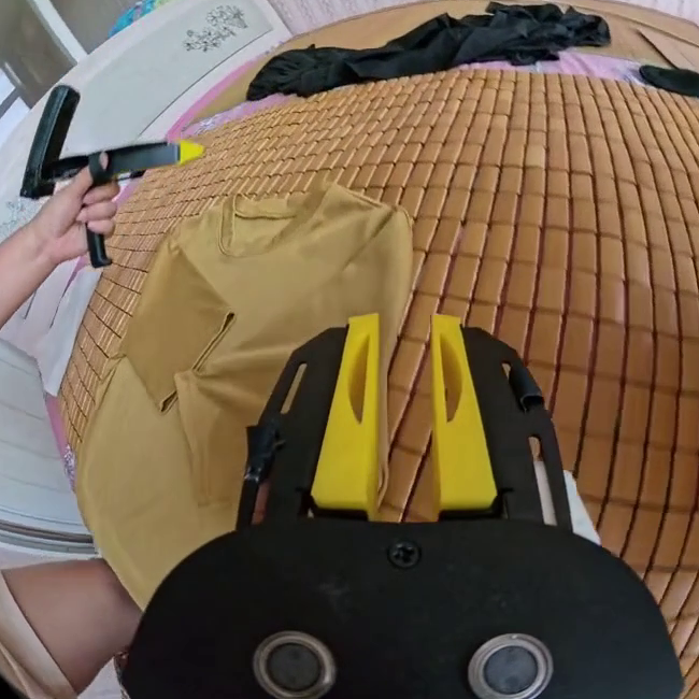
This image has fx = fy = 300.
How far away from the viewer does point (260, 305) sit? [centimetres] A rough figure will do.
Roughly 31 centimetres.
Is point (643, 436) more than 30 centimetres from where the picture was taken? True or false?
False.
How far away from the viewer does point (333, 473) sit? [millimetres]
Roughly 68 millimetres.
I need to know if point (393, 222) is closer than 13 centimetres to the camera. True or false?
False.
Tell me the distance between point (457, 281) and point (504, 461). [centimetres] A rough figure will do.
Roughly 19 centimetres.
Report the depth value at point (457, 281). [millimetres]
Roughly 226 millimetres.
